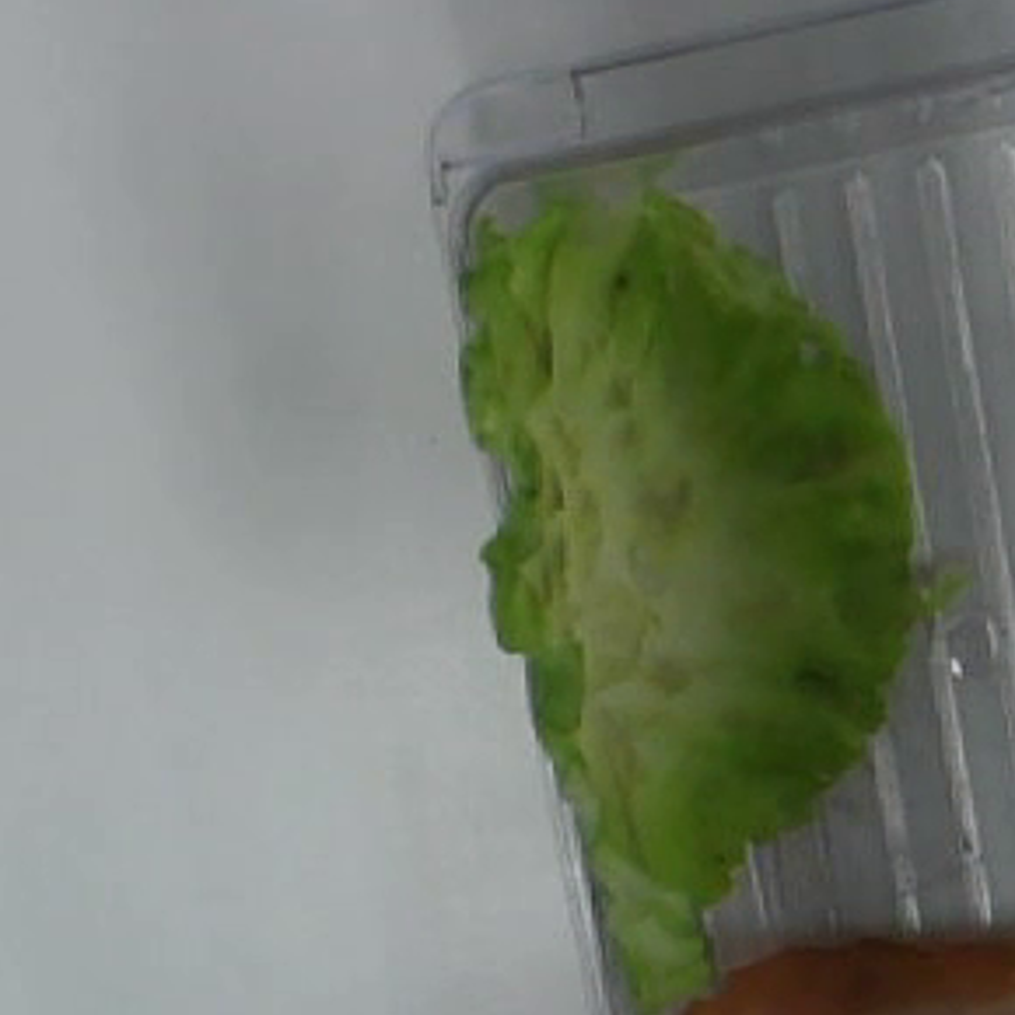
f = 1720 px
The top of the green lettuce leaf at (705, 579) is 79 millimeters above the table.
